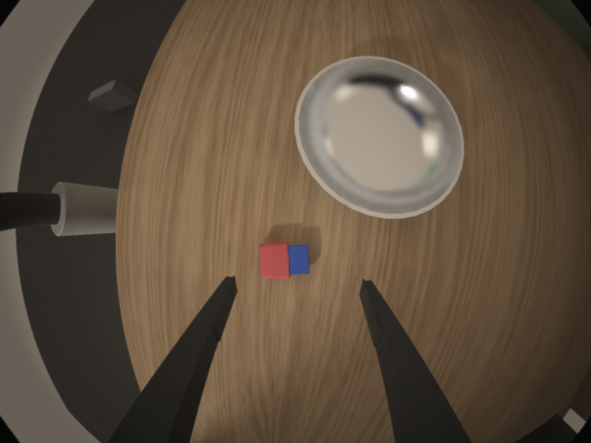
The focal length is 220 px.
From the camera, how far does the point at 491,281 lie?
6.02 inches

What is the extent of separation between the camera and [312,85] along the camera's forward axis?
0.451 ft

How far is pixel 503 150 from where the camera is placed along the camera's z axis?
0.149 meters

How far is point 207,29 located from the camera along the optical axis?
7.43 inches

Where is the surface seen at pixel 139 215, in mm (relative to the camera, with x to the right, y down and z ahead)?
(-169, -7, 198)

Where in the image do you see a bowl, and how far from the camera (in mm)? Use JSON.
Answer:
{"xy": [379, 137], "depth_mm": 163}

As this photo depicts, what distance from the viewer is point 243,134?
0.597 ft

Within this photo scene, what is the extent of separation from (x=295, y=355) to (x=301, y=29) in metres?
0.332

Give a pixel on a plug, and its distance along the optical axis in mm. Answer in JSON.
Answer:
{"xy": [283, 259], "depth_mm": 167}

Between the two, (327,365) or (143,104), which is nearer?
(327,365)

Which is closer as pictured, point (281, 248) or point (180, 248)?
point (281, 248)

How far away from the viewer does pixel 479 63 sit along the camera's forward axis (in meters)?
0.148

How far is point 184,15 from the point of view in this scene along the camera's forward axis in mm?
195

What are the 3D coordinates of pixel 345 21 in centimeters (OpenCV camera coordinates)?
(5.5, -22.2, 16.8)

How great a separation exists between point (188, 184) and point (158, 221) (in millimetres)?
52

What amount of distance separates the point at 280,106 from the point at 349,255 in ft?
0.467

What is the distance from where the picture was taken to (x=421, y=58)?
159 millimetres

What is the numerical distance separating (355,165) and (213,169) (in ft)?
0.404

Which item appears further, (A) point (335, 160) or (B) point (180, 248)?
(B) point (180, 248)
